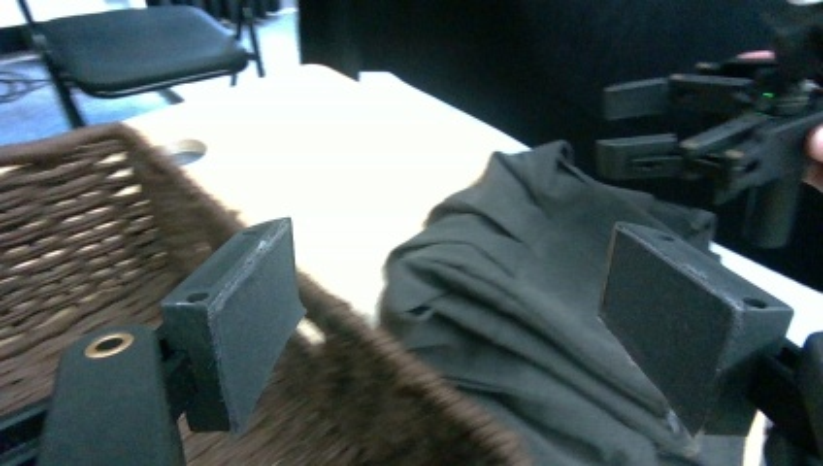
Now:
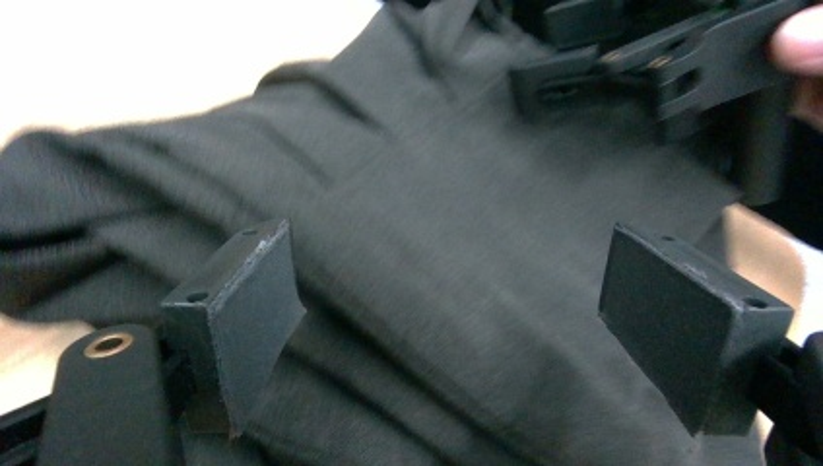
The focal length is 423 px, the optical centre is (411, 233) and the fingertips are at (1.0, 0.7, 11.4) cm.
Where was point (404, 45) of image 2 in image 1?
[516, 184]
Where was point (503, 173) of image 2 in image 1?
[587, 261]
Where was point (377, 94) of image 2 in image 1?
[506, 215]
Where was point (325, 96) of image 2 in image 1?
[482, 219]
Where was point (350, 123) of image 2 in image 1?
[503, 236]
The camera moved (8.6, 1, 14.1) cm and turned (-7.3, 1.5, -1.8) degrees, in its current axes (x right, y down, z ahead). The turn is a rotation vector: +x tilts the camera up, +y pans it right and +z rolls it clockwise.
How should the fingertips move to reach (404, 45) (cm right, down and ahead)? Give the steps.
In image 1: (516, 184)
Lens distortion: small
Without the rotation = (516, 184) rotated by (7.3, -1.5, 1.8) degrees = (509, 132)
Shift in x = 509 - 404 = 105 px
Pixels from centre = 509 - 411 = 98 px
Depth = (focal length × move right - pixels from centre × move ahead) / shift = (423 × 8.6 - 98 × 14.1) / 105 = (3637.8 - 1381.8) / 105 = 2256 / 105 = 21.5 cm
Right of the camera = (x - centre x) × depth / focal length = (404 - 411) × 21.5 / 423 = -0.4 cm
Down from the camera = (y - centre y) × depth / focal length = (45 - 233) × 21.5 / 423 = -9.6 cm
From the fingertips = (right, down, depth) - fingertips = (-0.4, -9.6, 21.5) - (1.0, 0.7, 11.4) = (-1.4, -10.3, 10.1) cm
Would closing now pinch that exact spot? no
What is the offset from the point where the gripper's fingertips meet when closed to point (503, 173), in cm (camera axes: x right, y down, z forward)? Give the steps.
In image 1: (587, 261)
Lens distortion: small
Without the rotation = (587, 261) rotated by (7.3, -1.5, 1.8) degrees = (574, 212)
Shift in x = 574 - 503 = 71 px
Pixels from centre = 574 - 411 = 163 px
Depth = (focal length × move right - pixels from centre × move ahead) / shift = (423 × 8.6 - 163 × 14.1) / 71 = (3637.8 - 2298.3) / 71 = 1339.5 / 71 = 18.9 cm
Right of the camera = (x - centre x) × depth / focal length = (503 - 411) × 18.9 / 423 = 4.1 cm
Down from the camera = (y - centre y) × depth / focal length = (173 - 233) × 18.9 / 423 = -2.7 cm
From the fingertips = (right, down, depth) - fingertips = (4.1, -2.7, 18.9) - (1.0, 0.7, 11.4) = (3.1, -3.4, 7.5) cm
Would closing now pinch that exact spot? no
